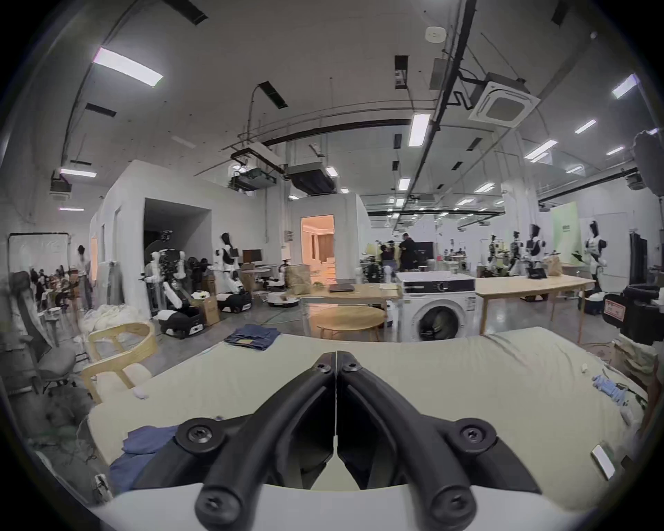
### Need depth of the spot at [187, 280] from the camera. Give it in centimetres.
It's roughly 387.9 cm from the lens.

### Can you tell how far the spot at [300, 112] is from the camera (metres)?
Maybe 4.452 m.

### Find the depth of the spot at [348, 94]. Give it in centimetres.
Its depth is about 370.1 cm.

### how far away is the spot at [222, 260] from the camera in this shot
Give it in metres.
About 3.351 m from the camera.

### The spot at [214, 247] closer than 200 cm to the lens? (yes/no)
No.

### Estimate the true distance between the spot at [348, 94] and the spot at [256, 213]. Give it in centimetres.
452.0 cm

